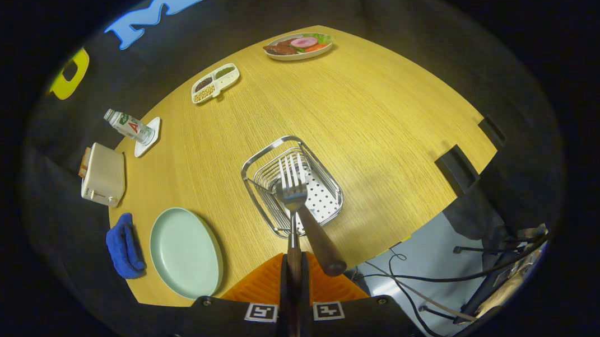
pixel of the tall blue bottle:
Not in view.
wooden table visible:
Yes.
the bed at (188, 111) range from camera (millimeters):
Not found.
